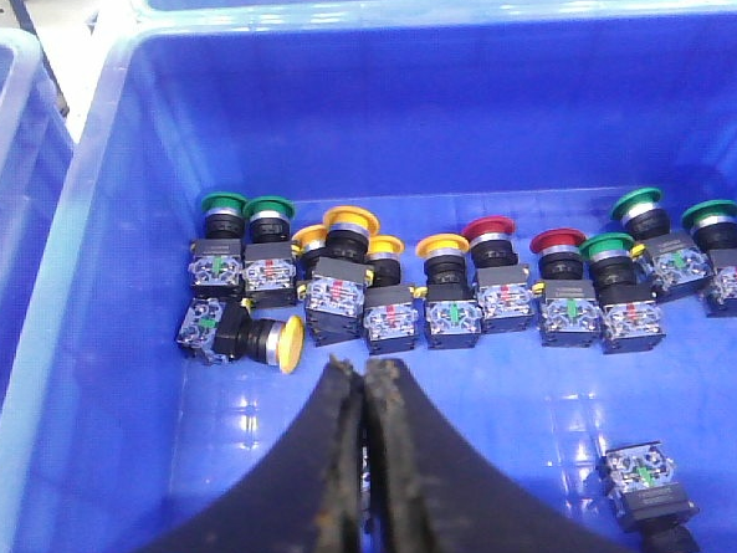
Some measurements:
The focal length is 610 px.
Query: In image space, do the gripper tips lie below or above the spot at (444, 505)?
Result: Above.
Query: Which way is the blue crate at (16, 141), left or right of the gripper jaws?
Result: left
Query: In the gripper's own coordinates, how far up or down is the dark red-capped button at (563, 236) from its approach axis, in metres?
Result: 0.059 down
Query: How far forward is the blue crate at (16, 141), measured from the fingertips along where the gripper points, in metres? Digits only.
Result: 0.226
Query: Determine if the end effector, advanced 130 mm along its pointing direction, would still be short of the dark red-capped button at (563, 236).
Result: Yes.
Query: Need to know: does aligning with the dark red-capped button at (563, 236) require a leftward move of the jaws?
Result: No.
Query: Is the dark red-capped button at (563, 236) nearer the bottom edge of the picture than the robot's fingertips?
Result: No.
